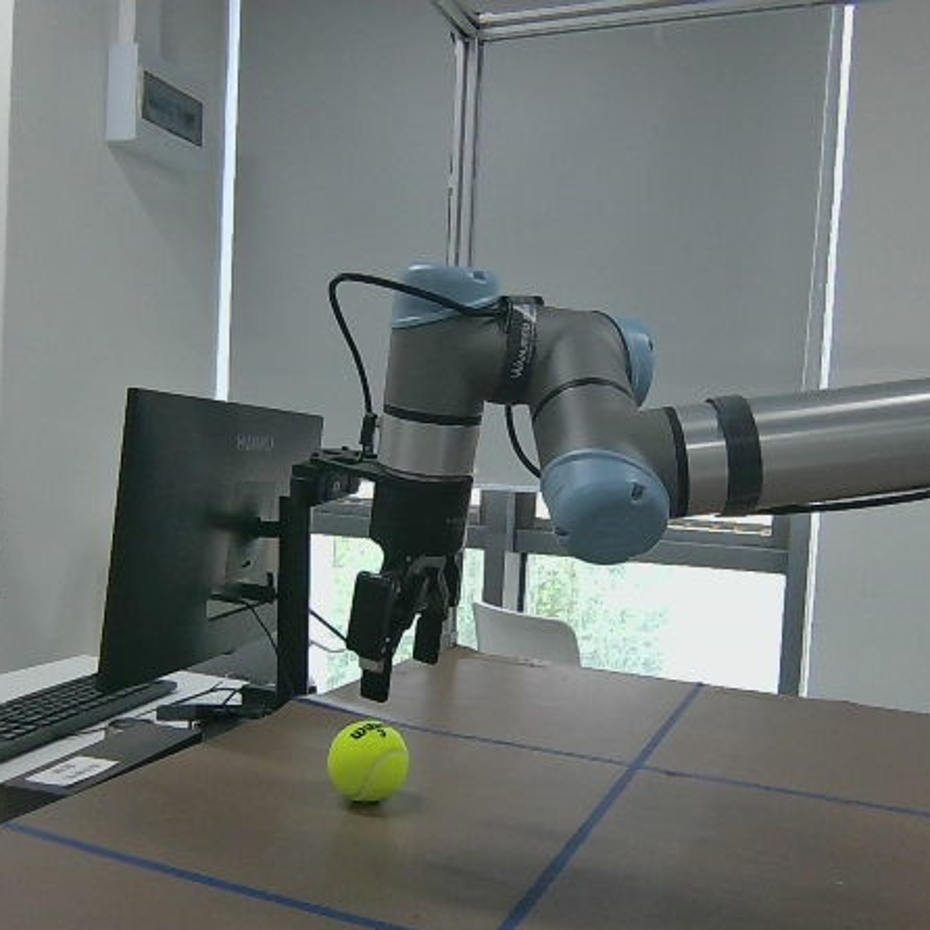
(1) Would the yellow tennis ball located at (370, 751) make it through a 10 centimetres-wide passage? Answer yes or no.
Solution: yes
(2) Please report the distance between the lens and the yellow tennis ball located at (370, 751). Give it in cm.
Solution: approximately 79.9 centimetres
